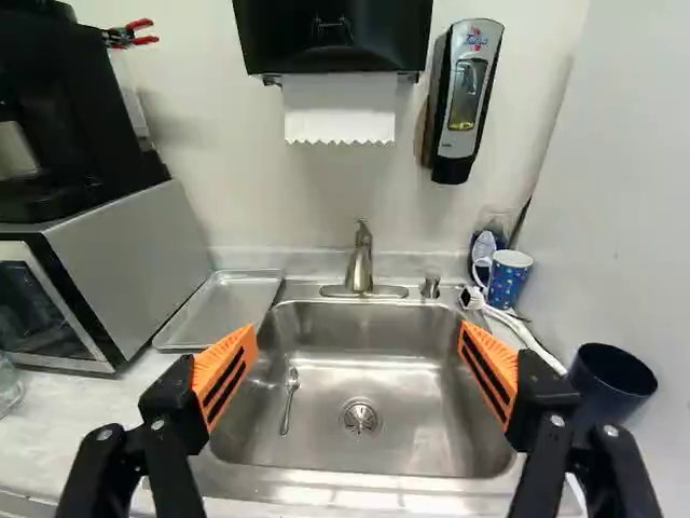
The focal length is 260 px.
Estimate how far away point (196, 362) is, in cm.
13.5
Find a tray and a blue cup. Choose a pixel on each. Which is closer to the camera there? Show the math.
Tray: at (233, 299), depth: about 73.3 cm
Blue cup: at (511, 264), depth: about 61.4 cm
Compare the depths: 61.4 < 73.3
Closer: blue cup
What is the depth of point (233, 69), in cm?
57.6
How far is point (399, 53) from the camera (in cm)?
38.8
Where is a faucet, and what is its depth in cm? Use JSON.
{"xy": [358, 285], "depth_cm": 49.6}
